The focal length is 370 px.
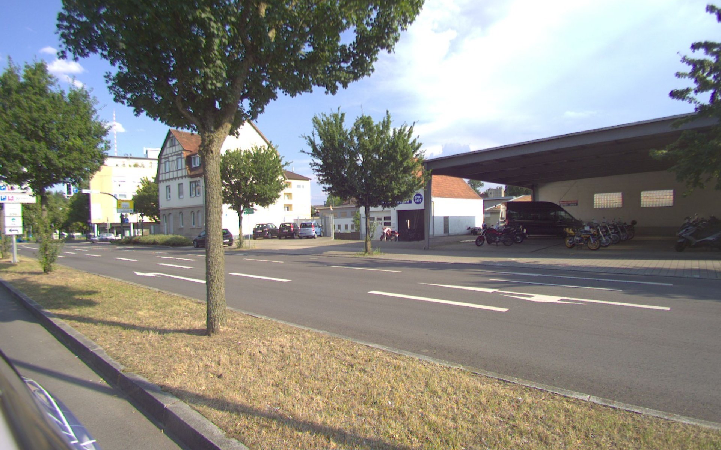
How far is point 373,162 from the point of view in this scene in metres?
17.8

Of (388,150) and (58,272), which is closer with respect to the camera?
(58,272)

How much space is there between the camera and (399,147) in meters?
17.2

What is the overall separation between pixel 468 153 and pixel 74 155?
52.8ft

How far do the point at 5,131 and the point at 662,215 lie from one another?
3831 cm

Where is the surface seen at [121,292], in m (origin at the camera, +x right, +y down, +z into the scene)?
(-5.14, 1.48, 8.27)

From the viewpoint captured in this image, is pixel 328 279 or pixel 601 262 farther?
pixel 601 262

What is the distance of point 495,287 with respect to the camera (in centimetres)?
881

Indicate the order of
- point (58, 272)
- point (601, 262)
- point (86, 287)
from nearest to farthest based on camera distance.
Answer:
1. point (86, 287)
2. point (58, 272)
3. point (601, 262)

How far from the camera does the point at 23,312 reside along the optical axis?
6923 millimetres

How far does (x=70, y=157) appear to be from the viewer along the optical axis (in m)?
10.6

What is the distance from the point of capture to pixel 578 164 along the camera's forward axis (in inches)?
900

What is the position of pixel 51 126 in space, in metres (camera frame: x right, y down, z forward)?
(-8.43, -2.63, 10.41)

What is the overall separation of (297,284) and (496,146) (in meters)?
12.7

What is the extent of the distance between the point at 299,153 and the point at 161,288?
449 inches

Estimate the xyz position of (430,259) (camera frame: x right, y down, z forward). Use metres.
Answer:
(3.31, 1.51, 16.41)

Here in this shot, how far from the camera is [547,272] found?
11.5 m

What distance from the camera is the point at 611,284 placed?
30.0 feet

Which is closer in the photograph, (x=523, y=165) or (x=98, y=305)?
(x=98, y=305)

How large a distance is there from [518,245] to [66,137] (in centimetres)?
2126

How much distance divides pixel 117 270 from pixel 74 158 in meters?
5.17

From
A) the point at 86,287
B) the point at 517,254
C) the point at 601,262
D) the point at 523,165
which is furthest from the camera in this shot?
the point at 523,165

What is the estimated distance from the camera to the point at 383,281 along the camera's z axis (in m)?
10.3
